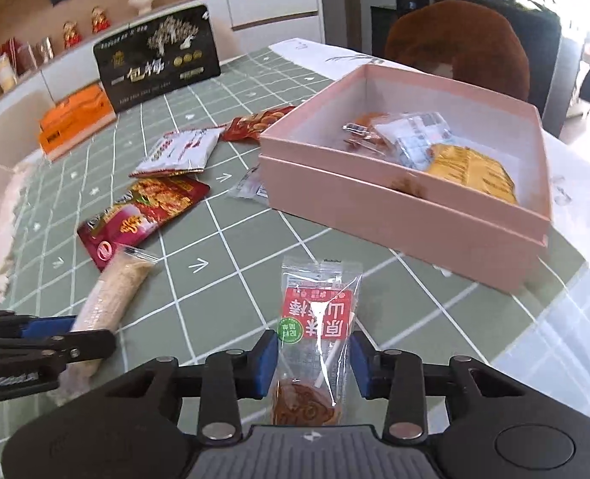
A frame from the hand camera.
Q1. Where in the image do you see a red label, and how far from the camera (in centimeters)?
A1. column 318, row 307, 14 centimeters

Q2. Find the depth of point column 125, row 319. A rough figure will do. Reply in plain English.
A2. Around 21 centimeters.

Q3. Point column 461, row 266 is how far from point column 466, row 369? A rough figure will do. Reply in plain English.
A3. Around 13 centimeters.

Q4. Where in the image do you see an orange carton, and how far from the camera (in centimeters)?
A4. column 74, row 120, 44 centimeters

Q5. Is there a rectangular pink cardboard box in view? Write 1 for yes and 0 for no.
A5. 1

Q6. Tell me the distance from the camera to the black printed bag. A rough figure will do. Reply in plain English.
A6. About 51 centimeters from the camera.

